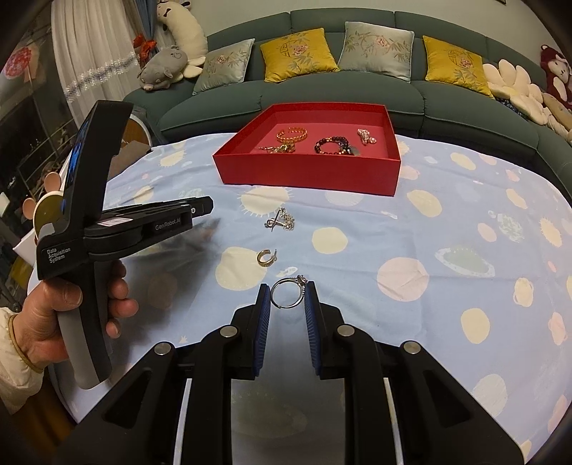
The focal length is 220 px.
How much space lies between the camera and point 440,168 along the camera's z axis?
0.261 meters

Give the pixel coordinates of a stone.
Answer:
(300, 281)

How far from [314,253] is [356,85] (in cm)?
87.2

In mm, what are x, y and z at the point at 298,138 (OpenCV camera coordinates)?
(21, -165, 366)

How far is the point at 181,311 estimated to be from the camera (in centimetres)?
17.8

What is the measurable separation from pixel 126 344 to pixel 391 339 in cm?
24.2

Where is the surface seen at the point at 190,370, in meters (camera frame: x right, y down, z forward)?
(-0.033, 0.047, 0.059)

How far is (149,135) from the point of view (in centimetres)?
107.5

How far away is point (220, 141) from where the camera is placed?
0.434 m

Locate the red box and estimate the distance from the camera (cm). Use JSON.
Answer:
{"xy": [307, 173], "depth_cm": 25.2}

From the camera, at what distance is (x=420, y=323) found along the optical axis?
13.6 cm

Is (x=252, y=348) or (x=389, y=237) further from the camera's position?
(x=389, y=237)

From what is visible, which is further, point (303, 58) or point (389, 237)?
point (303, 58)

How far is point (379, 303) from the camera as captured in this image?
0.156 metres

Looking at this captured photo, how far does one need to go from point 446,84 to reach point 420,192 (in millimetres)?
1038

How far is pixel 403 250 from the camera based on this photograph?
185 millimetres

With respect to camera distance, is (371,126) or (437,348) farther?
(371,126)

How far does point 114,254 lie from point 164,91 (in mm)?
1485

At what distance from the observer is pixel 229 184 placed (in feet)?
1.000
